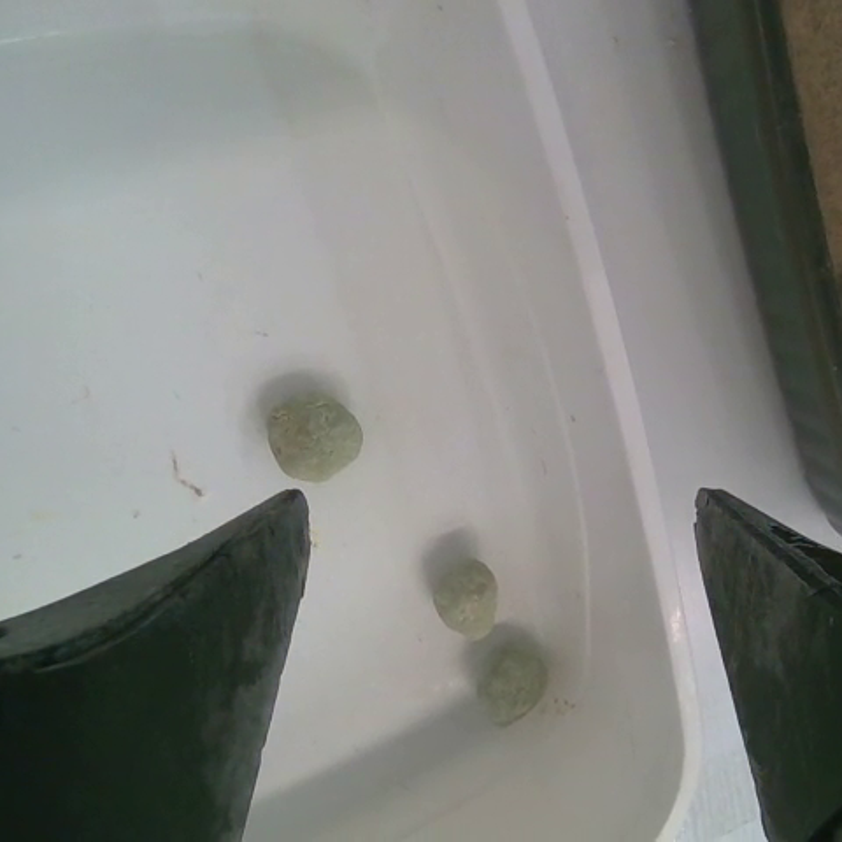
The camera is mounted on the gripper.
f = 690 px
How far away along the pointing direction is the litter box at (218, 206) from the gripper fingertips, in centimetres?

12.6 centimetres

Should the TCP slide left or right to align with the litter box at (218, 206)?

left

